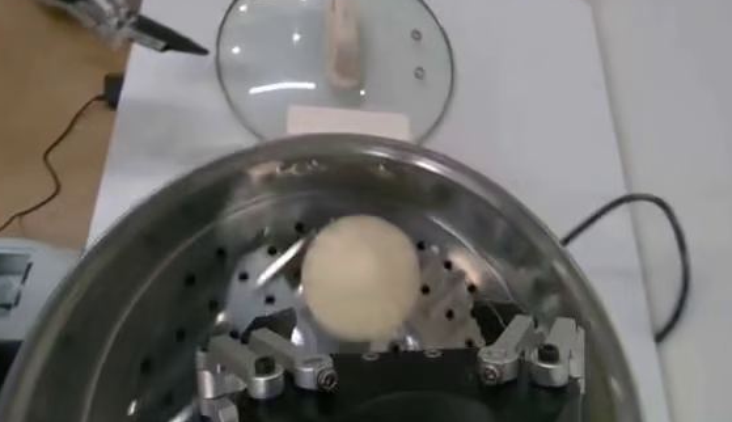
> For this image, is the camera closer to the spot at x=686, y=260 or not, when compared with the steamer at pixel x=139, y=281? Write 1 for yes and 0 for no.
0
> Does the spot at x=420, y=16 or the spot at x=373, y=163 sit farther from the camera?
The spot at x=420, y=16.
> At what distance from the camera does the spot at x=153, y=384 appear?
~25.5 cm.
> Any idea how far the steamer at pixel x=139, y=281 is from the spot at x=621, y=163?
~54.2 cm.
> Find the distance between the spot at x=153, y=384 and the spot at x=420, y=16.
~48.8 cm.
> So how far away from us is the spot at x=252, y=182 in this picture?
~25.3 cm.
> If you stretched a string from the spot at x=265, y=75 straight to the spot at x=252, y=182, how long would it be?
~27.3 cm.
